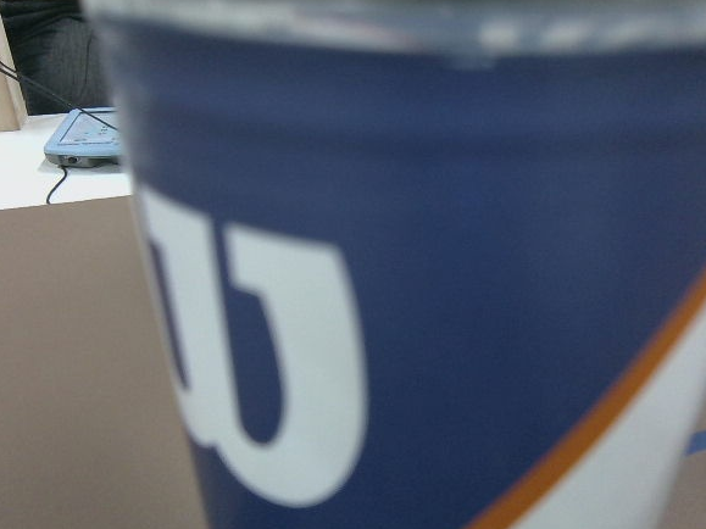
> Depth estimate for the spot at (118,226), please. In centimeters, please. Answer in a sentence.
The spot at (118,226) sits 48.3 cm from the camera.
> What is the direct line distance between the spot at (371,363) and the spot at (212,240) in centimeters? Answer in a sentence.
The actual distance between the spot at (371,363) and the spot at (212,240) is close to 6.7 cm.
> Compute the depth of the spot at (105,371) in camera coordinates. In centimeters, please. Answer in a sentence.
The depth at the spot at (105,371) is 33.0 cm.
> Is the spot at (371,363) further back in the scene than the spot at (3,363)? True or false?
false
> How far back from the lens is the spot at (32,463) in centimeters? Answer in a sentence.
The camera is separated from the spot at (32,463) by 27.3 cm.
> What depth would a depth sensor at the camera report for the spot at (212,240) in centimeters? Answer in a sentence.
The range from the camera to the spot at (212,240) is 17.6 cm.
> Give an estimate of the distance between the spot at (3,363) and the spot at (118,226). In centimeters, please. Answer in a sentence.
The spot at (3,363) and the spot at (118,226) sit about 17.4 cm from each other.
> Report the depth value at the spot at (109,513). In centimeters, please. Answer in a sentence.
From the lens, the spot at (109,513) is about 25.1 cm away.
